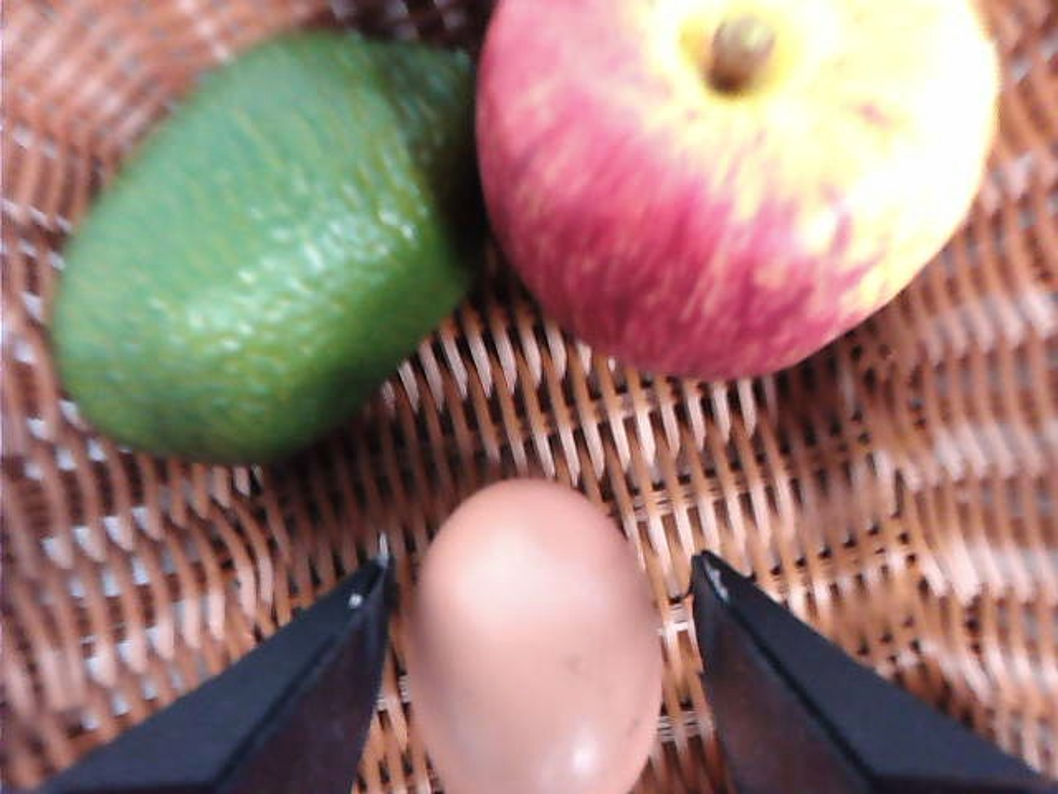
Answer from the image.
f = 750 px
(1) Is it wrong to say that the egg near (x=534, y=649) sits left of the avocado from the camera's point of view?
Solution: yes
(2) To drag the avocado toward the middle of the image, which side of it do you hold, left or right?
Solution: right
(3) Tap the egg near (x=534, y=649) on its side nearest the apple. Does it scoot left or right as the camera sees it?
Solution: left
